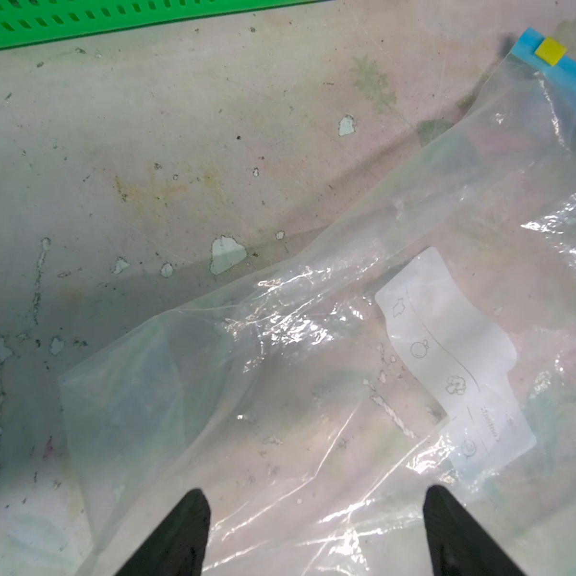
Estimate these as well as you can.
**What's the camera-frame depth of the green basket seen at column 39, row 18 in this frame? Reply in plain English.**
I'd estimate 15.4 cm.

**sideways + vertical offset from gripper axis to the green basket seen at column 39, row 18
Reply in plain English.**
Approximately 13.1 cm to the left and 13.4 cm up.

